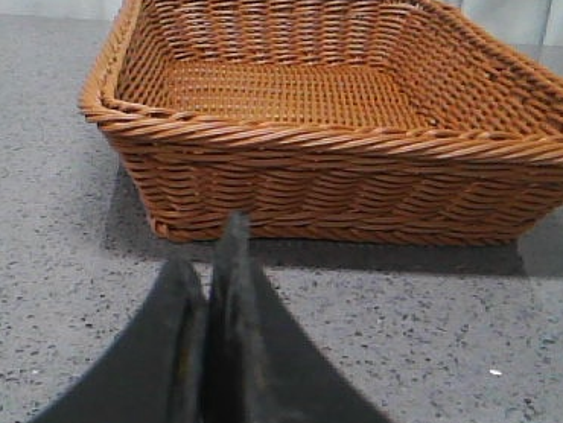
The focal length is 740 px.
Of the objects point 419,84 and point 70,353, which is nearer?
point 70,353

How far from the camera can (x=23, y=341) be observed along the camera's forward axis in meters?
0.263

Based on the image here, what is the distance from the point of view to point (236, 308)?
96 millimetres

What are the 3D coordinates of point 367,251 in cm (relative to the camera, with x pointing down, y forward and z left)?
(1.8, 34.6, -3.9)

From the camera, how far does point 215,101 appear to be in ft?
1.606

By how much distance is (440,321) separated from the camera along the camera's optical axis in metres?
0.302

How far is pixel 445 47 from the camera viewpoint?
1.684ft

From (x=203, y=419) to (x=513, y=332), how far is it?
228 millimetres

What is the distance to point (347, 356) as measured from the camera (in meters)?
0.275

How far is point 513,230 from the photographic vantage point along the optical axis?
35.0 centimetres

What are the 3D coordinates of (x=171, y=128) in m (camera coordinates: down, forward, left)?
(-0.031, 0.279, 0.042)

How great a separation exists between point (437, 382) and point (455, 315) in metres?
0.046

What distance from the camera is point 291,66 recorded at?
1.926 ft

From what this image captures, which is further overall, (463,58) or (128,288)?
(463,58)

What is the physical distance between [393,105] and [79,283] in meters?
0.286

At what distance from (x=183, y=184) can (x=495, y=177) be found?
0.414 ft

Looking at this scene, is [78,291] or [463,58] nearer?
[78,291]
